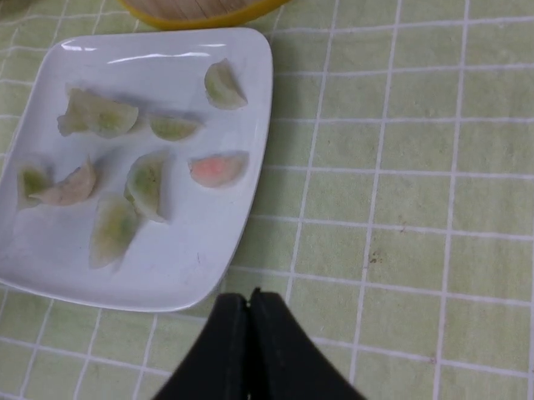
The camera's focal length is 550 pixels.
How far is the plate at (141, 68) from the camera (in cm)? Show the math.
Real size ~ 23.9 cm
Edges: (90, 305), (167, 32)
Size in pixels = sqrt((167 - 90)**2 + (305 - 32)**2) = 284 px
Distance from the camera = focal length * real size / size in pixels = 550 * 23.9 / 284 = 46.3 cm
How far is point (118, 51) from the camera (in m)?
0.506
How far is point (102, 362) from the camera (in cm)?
39.7
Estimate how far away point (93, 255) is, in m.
0.423
